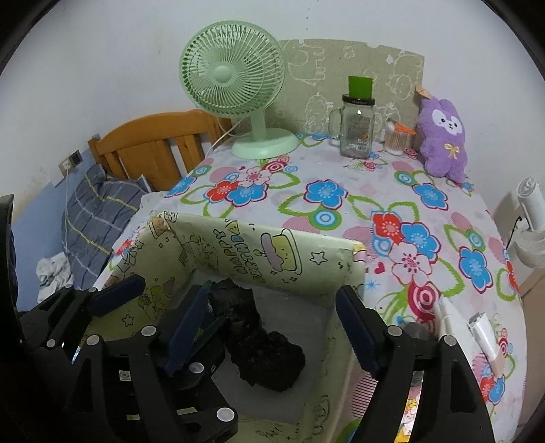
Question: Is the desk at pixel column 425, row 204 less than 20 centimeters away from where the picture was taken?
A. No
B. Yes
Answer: A.

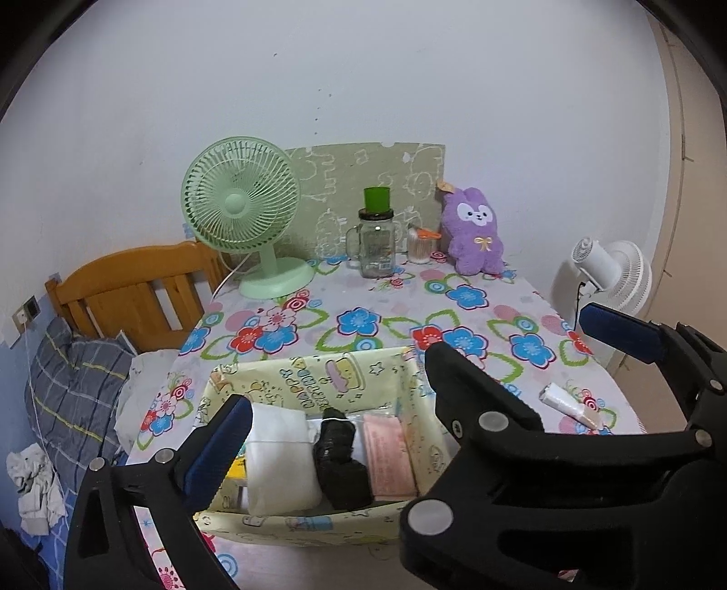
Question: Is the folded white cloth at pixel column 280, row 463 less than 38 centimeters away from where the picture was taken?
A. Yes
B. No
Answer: A.

